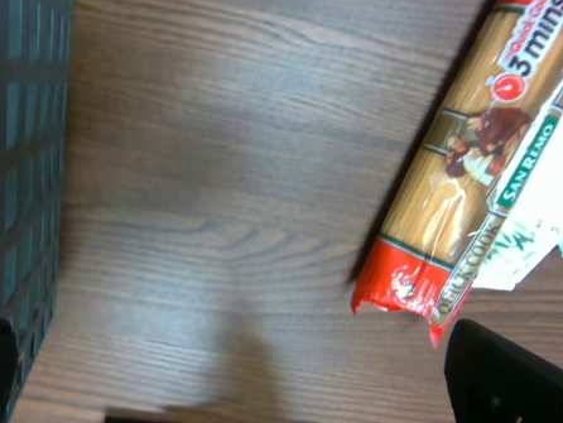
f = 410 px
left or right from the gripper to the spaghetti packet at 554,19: Right.
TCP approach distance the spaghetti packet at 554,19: 0.22 m.
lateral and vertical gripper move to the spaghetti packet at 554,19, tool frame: Right: 0.22 m, up: 0.06 m.
